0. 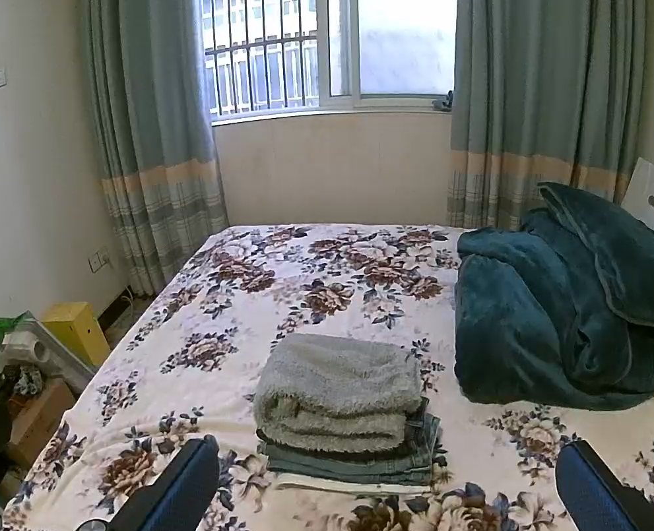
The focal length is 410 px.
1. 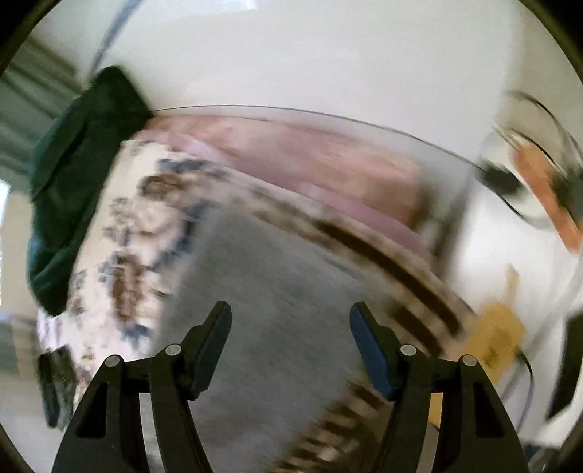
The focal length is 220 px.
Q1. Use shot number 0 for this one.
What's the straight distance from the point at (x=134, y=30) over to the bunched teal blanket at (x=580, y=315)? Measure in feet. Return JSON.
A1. {"answer_ft": 7.5}

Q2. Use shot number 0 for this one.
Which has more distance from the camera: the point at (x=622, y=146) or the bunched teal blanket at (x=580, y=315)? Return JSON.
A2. {"answer": "point at (x=622, y=146)"}

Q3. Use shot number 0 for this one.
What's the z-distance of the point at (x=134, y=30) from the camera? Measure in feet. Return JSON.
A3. {"answer_ft": 5.5}

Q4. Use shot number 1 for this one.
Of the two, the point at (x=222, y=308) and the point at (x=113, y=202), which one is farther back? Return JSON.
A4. {"answer": "point at (x=113, y=202)"}

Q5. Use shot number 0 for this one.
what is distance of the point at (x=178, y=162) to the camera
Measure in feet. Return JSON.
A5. {"answer_ft": 6.7}

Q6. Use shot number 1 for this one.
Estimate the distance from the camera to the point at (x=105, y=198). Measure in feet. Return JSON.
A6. {"answer_ft": 1.7}

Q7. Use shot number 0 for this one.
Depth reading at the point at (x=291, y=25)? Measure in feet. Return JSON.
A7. {"answer_ft": 6.2}

